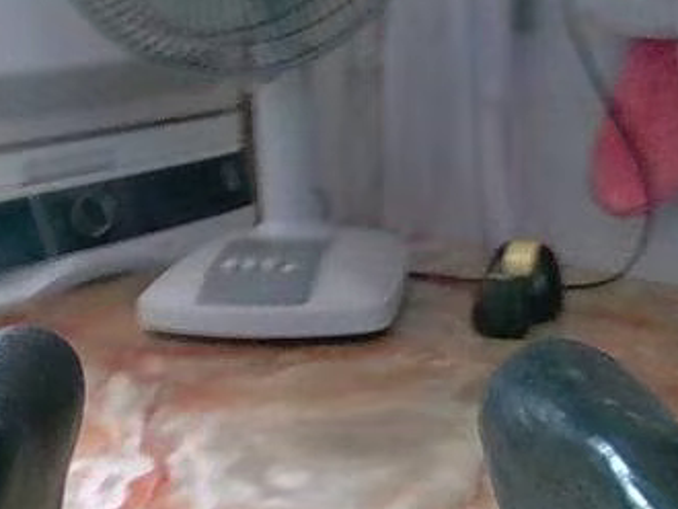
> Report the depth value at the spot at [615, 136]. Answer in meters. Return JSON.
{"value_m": 0.837}
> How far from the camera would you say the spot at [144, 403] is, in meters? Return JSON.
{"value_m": 0.580}
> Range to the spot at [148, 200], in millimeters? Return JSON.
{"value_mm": 1008}
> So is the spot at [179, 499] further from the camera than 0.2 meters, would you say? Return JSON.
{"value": true}
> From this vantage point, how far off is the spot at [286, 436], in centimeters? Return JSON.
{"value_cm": 52.6}
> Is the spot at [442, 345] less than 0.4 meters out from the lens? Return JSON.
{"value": false}
